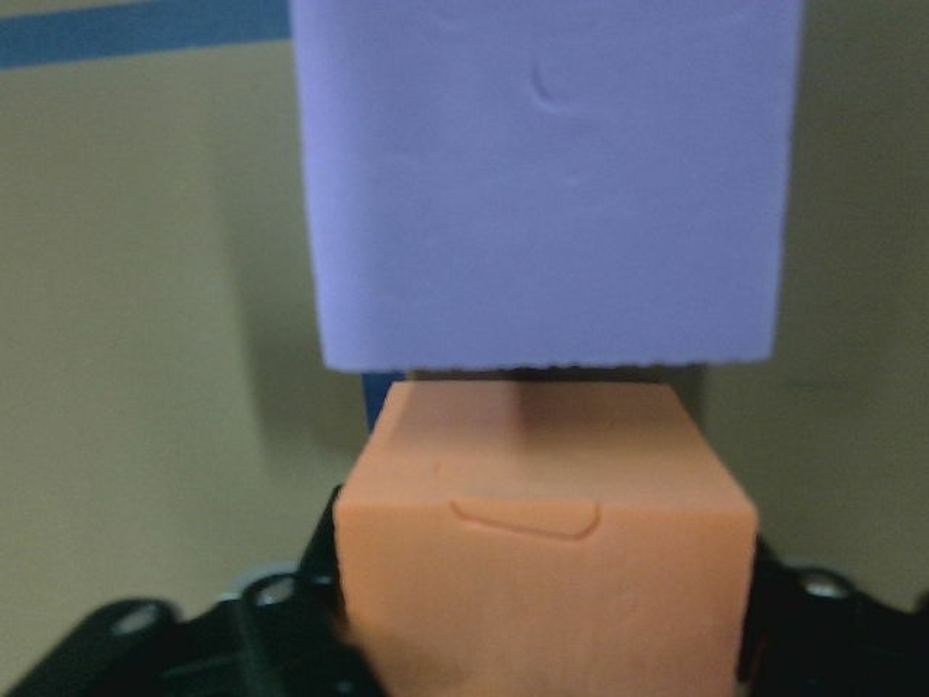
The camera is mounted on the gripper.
gap fingertips the purple block located at (546, 180) (inches) = 4
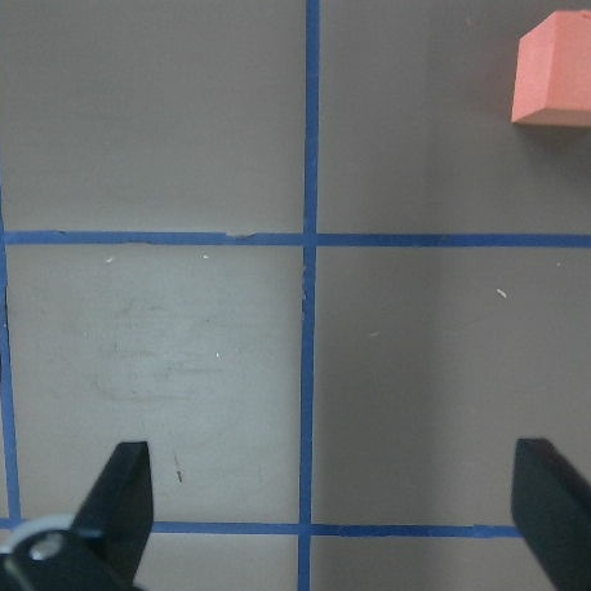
gap fingertips the orange block located at (580, 74) (inches) = 13
